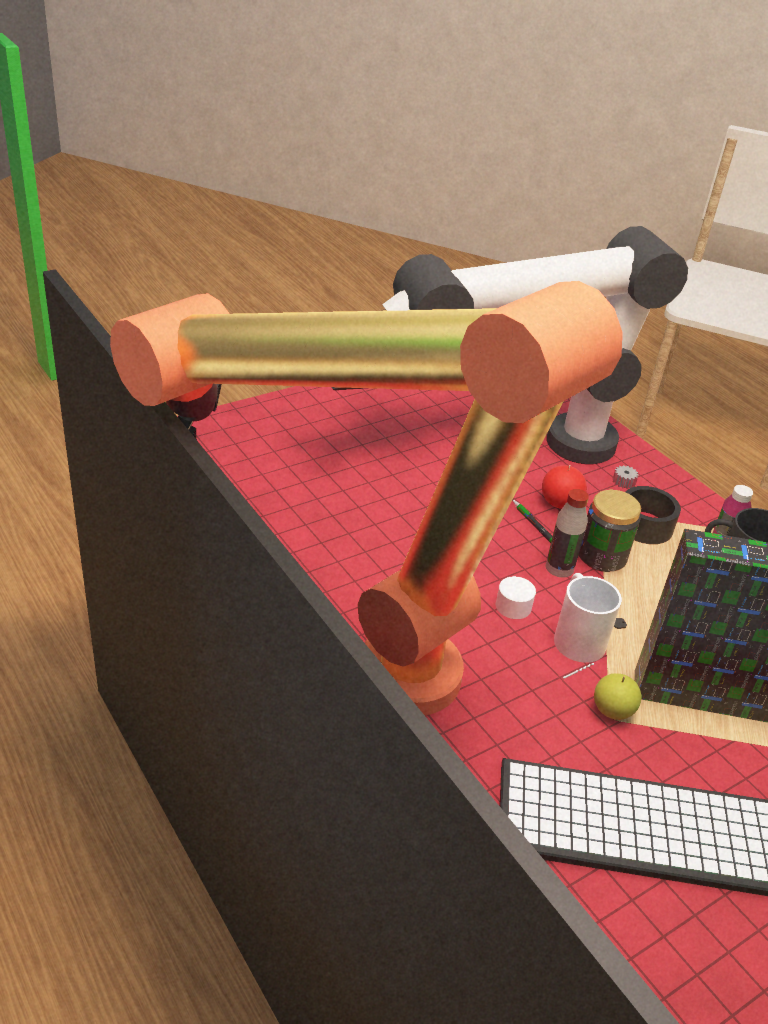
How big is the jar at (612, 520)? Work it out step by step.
Actual size ≈ 12.6 cm
Edges: (598, 569), (621, 491)
Apparent size = √((621 − 598)² + (569 − 491)²) = 81 px
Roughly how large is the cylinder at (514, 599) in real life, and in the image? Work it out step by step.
Actual size ≈ 6.2 cm
Edges: (510, 617), (520, 577)
Apparent size = √((520 − 510)² + (617 − 577)²) = 41 px
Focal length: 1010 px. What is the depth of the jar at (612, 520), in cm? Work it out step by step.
Depth = focal length × actual size ÷ apparent size = 1010 × 12.6 ÷ 81 = 157.1 cm
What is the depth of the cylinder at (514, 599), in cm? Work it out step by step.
Depth = focal length × actual size ÷ apparent size = 1010 × 6.2 ÷ 41 = 152.7 cm
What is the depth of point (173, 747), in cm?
170.9
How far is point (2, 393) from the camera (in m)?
2.980
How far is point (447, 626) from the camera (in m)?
1.264
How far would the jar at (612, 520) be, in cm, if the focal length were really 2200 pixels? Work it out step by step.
Depth = focal length × actual size ÷ apparent size = 2200 × 12.6 ÷ 81 = 342.2 cm
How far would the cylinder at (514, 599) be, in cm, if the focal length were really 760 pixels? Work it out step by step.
Depth = focal length × actual size ÷ apparent size = 760 × 6.2 ÷ 41 = 114.9 cm
